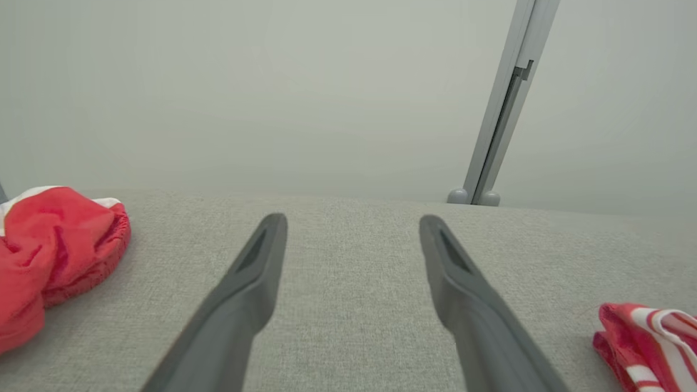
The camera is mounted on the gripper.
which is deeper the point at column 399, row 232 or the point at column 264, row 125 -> the point at column 264, row 125
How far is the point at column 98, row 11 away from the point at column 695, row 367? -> 79.5 cm
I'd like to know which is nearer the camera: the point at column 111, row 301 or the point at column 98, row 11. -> the point at column 111, row 301
